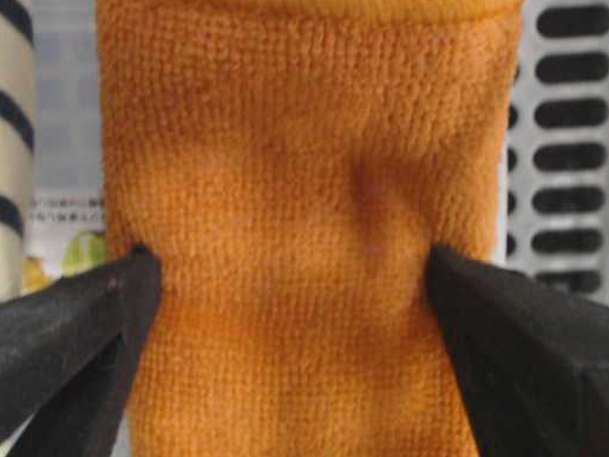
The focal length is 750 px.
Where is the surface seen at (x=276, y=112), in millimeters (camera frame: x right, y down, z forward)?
(-5, -23, 146)

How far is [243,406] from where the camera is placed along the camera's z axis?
0.159m

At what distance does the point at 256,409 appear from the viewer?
15.9 centimetres

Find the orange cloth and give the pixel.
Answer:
[302, 242]

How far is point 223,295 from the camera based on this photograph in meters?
0.157

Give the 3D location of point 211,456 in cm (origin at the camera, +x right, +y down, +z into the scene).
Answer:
(-2.0, 4.9, 16.0)

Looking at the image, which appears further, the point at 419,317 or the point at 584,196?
the point at 584,196

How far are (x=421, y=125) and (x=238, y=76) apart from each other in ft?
0.119

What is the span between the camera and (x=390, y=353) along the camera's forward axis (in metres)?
0.159

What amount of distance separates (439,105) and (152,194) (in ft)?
0.194

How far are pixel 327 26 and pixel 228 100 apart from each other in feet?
0.077

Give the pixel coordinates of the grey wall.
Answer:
(608, 135)

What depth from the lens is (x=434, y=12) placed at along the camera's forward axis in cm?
13.6

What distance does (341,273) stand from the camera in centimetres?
15.6

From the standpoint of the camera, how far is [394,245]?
6.11 inches

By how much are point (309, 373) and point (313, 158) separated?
0.149 ft

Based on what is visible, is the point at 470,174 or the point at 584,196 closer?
the point at 470,174

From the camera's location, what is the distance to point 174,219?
15.2 centimetres
